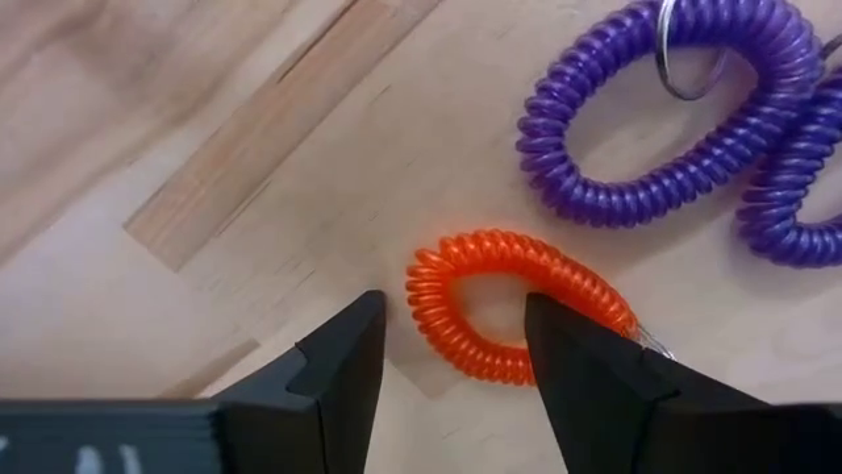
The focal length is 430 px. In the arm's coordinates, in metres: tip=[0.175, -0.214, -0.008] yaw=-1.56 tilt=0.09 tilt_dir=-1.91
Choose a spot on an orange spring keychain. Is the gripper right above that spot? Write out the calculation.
Orange spring keychain: pixel (512, 306)
Going straight down, the gripper lands at: (464, 315)
Gap right in the image: about 0.012 m
Gap up in the image: about 0.002 m
Image right, in the arm's axes = (cos(yaw), sin(yaw)) = (cos(-1.56), sin(-1.56)) = (0.011, -1.000)
Image up, in the arm's axes = (-sin(yaw), cos(yaw)) = (1.000, 0.011)
Move = gap right * image right + gap up * image up = 0.012 * (0.011, -1.000) + 0.002 * (1.000, 0.011) = (0.002, -0.012) m
New position = tip + move = (0.175, -0.214) + (0.002, -0.012) = (0.177, -0.226) m
Distance to move = sqrt(0.002^2 + (-0.012)^2) = 0.012 m
Lined up (within 0.02 m)? 0.012 < 0.02, so yes
